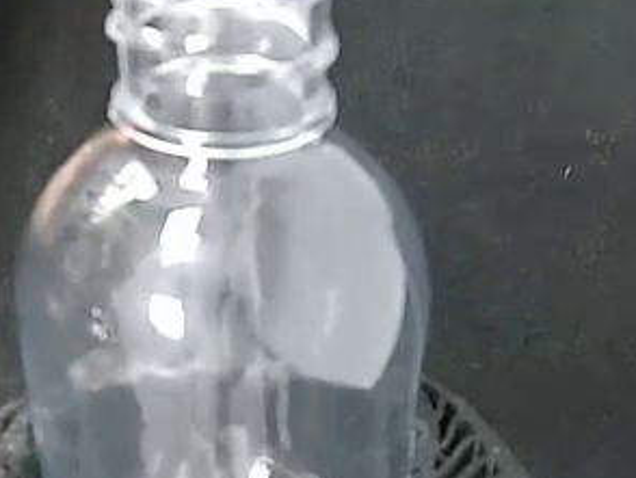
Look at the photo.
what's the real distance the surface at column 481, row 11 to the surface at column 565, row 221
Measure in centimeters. Approx. 6 cm.
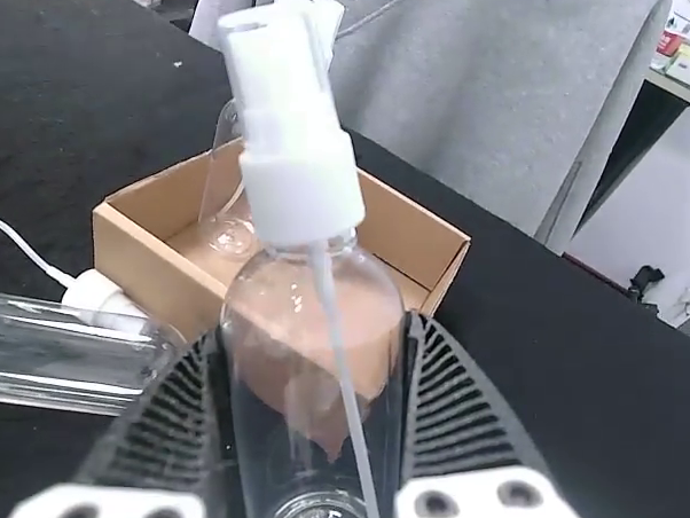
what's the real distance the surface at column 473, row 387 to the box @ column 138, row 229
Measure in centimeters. Approx. 18 cm.
